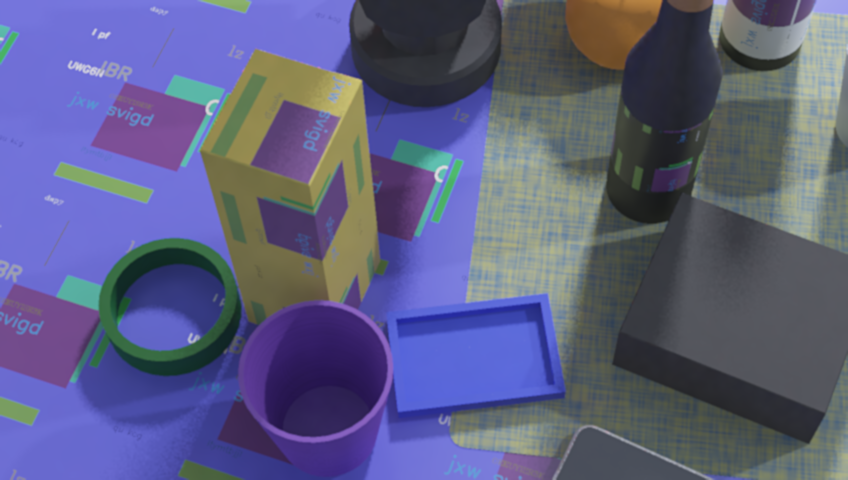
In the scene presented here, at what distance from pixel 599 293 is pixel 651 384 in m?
0.073

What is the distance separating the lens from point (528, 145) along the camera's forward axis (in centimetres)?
104.6

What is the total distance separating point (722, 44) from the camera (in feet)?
3.547

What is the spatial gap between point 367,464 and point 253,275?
0.140m

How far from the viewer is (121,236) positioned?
1018 millimetres

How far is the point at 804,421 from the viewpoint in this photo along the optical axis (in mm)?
907

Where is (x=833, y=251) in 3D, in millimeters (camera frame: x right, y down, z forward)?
(262, 7, 941)

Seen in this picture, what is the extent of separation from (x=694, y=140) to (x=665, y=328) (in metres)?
0.120

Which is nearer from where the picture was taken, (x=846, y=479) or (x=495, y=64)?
(x=846, y=479)

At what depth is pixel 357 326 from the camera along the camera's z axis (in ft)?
2.914

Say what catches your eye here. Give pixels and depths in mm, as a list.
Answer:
- tray [474, 355]: 963 mm

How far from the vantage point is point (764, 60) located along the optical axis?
3.482 ft

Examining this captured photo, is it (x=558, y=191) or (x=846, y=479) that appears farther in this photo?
(x=558, y=191)

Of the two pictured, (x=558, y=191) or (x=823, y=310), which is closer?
(x=823, y=310)

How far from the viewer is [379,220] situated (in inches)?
40.12

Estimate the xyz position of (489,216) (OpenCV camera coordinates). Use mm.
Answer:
(45, -16, 1018)

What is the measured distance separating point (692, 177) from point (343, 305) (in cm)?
25.9

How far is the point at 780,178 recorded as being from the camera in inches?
40.46
